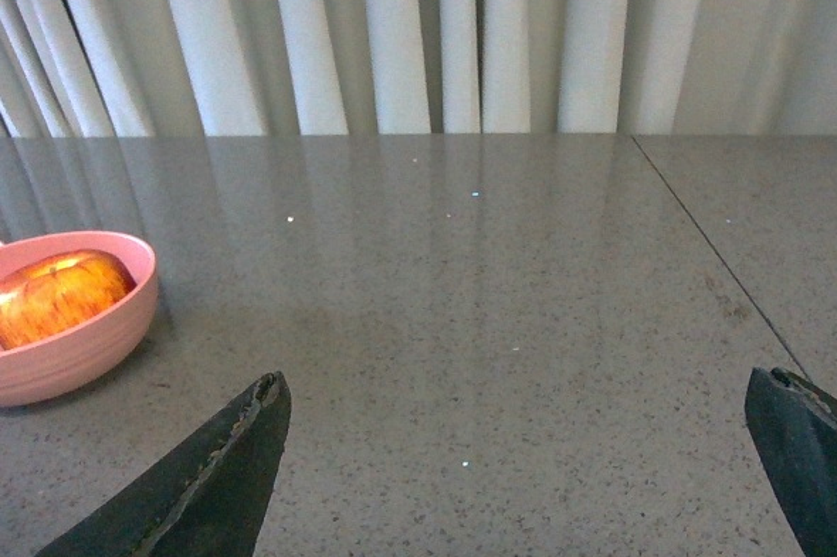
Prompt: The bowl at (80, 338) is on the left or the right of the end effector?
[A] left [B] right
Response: [A] left

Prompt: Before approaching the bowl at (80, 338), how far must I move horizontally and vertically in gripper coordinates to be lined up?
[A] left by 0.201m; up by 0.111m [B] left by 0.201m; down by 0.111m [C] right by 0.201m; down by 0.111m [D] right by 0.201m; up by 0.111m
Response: [B] left by 0.201m; down by 0.111m

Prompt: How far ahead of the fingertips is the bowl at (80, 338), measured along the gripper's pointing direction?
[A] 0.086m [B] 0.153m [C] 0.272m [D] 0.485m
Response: [B] 0.153m

